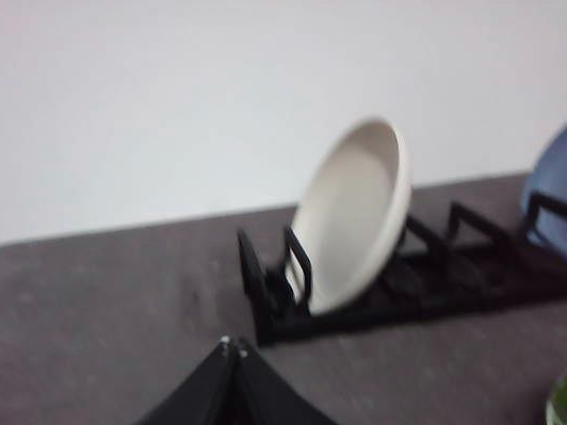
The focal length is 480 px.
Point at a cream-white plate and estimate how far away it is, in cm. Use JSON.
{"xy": [354, 218], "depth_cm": 48.4}
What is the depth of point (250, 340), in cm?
46.8
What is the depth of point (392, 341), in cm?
44.0
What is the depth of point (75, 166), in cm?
75.7
